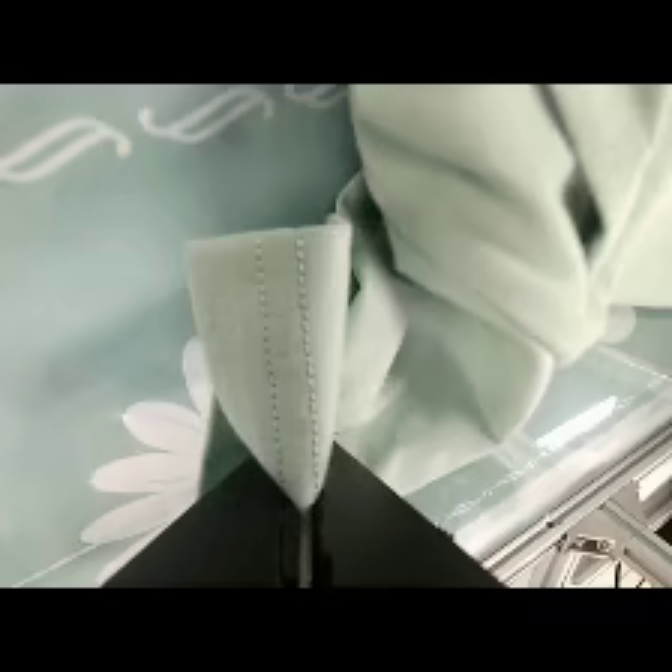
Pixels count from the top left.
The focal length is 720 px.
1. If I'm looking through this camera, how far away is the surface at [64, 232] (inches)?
6.1 in
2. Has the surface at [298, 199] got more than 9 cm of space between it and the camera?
Yes
